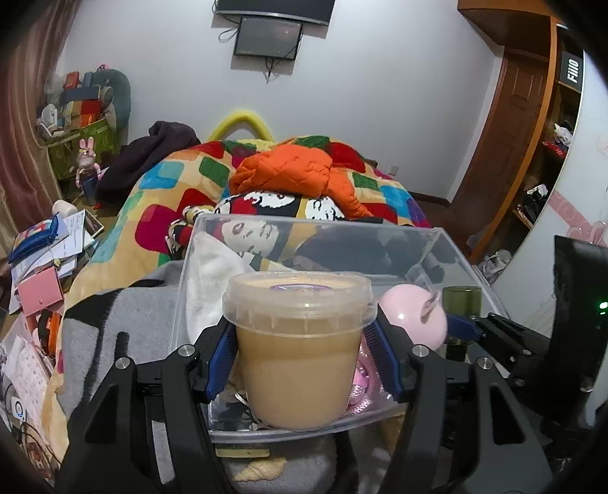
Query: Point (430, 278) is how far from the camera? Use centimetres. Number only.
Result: 24.8
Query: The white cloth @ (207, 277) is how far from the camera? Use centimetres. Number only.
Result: 12.1
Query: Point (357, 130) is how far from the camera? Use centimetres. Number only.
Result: 161.5
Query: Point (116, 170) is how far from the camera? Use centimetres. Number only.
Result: 56.3
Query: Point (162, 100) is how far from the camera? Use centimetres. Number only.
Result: 114.4
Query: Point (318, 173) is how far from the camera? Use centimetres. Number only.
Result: 39.6
